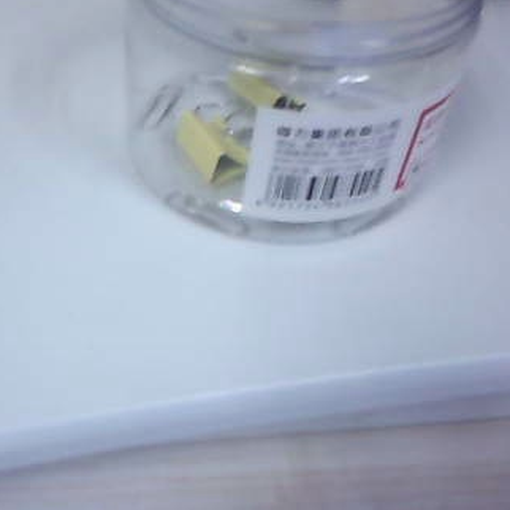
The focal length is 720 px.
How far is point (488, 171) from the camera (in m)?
0.24
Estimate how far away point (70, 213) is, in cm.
22.4
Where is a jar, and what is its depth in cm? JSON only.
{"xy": [296, 46], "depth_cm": 17.4}
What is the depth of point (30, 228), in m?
0.22
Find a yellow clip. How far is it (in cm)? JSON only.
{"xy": [219, 157], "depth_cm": 20.1}
